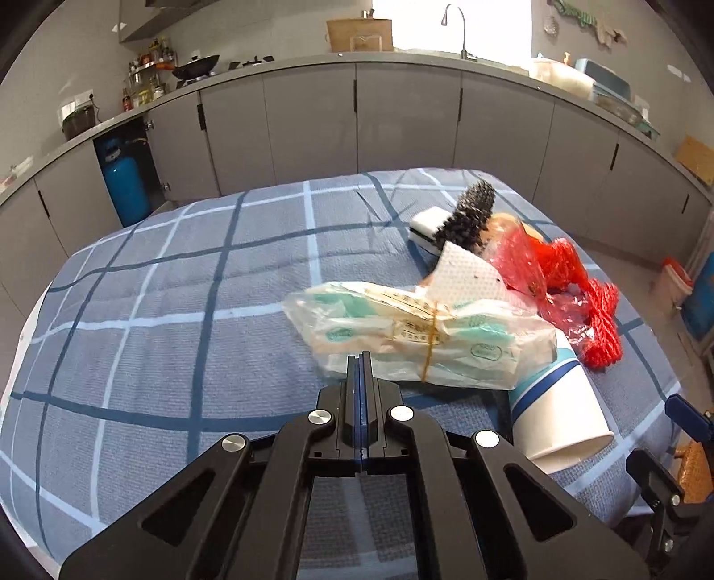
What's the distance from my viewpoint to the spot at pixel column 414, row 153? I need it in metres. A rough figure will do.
About 1.07 m.
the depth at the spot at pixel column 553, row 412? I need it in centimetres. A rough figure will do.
About 11 cm.
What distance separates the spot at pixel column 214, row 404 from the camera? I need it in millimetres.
About 169 mm.
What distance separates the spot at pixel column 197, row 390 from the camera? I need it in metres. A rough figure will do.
About 0.18 m.
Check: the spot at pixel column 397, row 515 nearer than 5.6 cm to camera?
Nope.
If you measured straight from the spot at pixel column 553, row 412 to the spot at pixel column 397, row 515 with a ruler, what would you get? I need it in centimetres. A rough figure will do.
About 10 cm.
